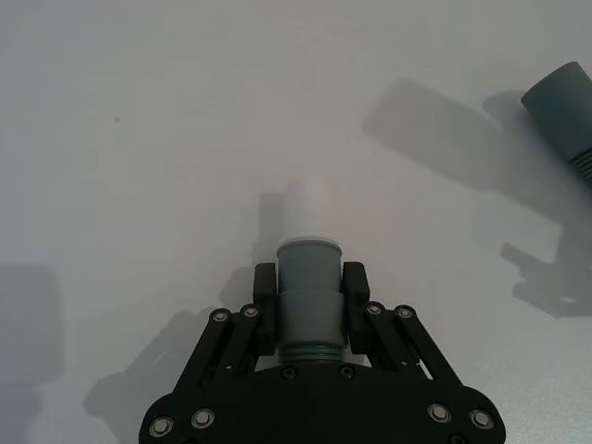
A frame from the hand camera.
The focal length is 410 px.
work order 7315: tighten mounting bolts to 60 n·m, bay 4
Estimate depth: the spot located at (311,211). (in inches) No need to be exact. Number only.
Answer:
7
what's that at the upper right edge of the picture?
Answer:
a grey-green cylindrical part with ridges
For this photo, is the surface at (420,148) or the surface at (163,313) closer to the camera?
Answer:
surface at (163,313)
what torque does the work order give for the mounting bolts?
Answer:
the work order says 60 n·m.
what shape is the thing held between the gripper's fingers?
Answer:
it's roughly a cylinder.
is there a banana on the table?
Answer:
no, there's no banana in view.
